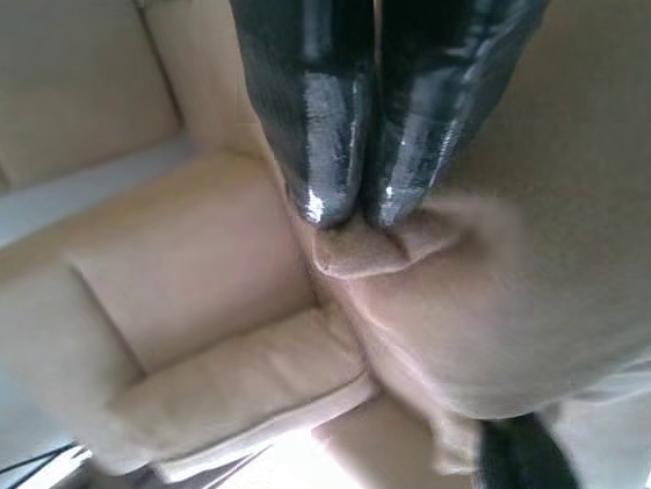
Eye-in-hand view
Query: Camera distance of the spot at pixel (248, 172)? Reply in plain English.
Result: It's about 85.9cm away.
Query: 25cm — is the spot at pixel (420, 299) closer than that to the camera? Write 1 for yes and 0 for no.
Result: 1
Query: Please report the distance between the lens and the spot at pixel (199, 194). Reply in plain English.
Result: The spot at pixel (199, 194) sits about 83.8cm away.
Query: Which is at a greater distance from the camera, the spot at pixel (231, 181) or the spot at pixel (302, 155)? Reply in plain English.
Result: That's the spot at pixel (231, 181).
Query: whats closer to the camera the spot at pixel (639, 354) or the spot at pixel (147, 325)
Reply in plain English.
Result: It's the spot at pixel (639, 354).
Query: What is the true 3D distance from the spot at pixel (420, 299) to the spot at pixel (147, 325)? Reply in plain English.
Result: I'd say 85.0cm.
